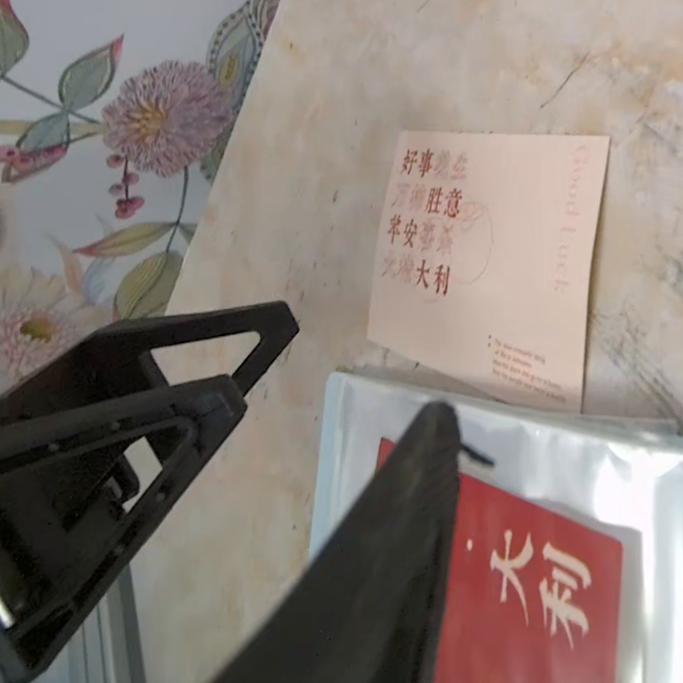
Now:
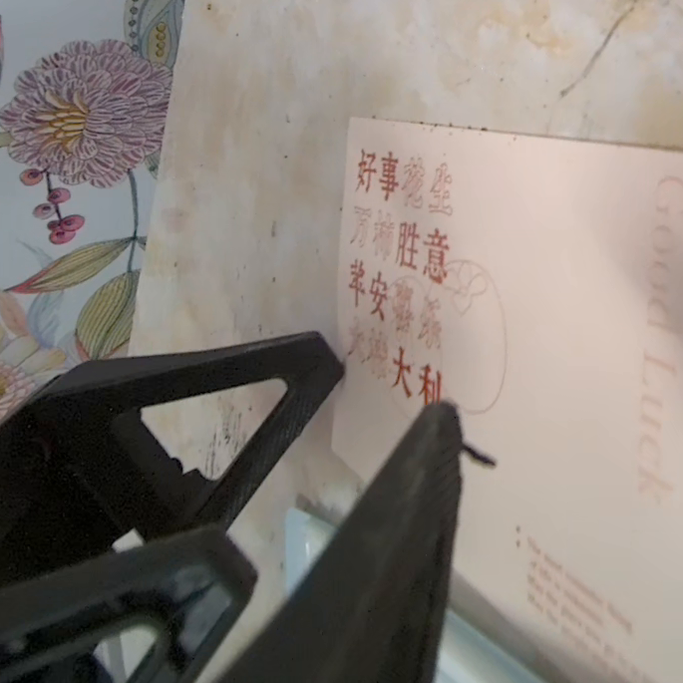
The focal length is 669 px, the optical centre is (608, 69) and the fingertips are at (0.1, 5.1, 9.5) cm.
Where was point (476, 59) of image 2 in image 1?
[495, 88]
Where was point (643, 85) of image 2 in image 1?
[581, 103]
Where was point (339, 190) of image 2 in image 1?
[387, 172]
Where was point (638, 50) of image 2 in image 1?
[580, 86]
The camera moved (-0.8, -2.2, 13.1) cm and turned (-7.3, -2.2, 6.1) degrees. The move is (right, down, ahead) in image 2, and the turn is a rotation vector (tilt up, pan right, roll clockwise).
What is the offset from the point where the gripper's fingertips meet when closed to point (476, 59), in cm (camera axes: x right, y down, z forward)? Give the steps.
In image 1: (495, 88)
Lens distortion: small
Without the rotation = (495, 88) rotated by (7.3, 2.2, -6.1) degrees = (519, 13)
Disparity in y = 13 - 59 = -46 px
Pixels from centre = 13 - 69 = -56 px
Depth = (focal length * move down - pixels from centre * move ahead) / disparity = (669 * (-2.2) - (-56) * 13.1) / (-46) = (-1471.8 - (-733.6)) / (-46) = -738.2 / (-46) = 16.0 cm
Right of the camera = (x - centre x) * depth / focal length = (476 - 608) * 16.0 / 669 = -3.2 cm
Down from the camera = (y - centre y) * depth / focal length = (59 - 69) * 16.0 / 669 = -0.2 cm
From the fingertips = (right, down, depth) - fingertips = (-3.2, -0.2, 16.0) - (0.1, 5.1, 9.5) = (-3.3, -5.3, 6.5) cm
Between the fingers? no
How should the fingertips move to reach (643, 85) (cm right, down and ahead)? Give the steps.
In image 1: (581, 103)
Lens distortion: small
Without the rotation = (581, 103) rotated by (7.3, 2.2, -6.1) degrees = (606, 19)
Disparity in y = 19 - 85 = -66 px
Pixels from centre = 19 - 69 = -50 px
Depth = (focal length * move down - pixels from centre * move ahead) / disparity = (669 * (-2.2) - (-50) * 13.1) / (-66) = (-1471.8 - (-655)) / (-66) = -816.8 / (-66) = 12.4 cm
Right of the camera = (x - centre x) * depth / focal length = (643 - 608) * 12.4 / 669 = 0.6 cm
Down from the camera = (y - centre y) * depth / focal length = (85 - 69) * 12.4 / 669 = 0.3 cm
From the fingertips = (right, down, depth) - fingertips = (0.6, 0.3, 12.4) - (0.1, 5.1, 9.5) = (0.5, -4.8, 2.9) cm
Between the fingers? no
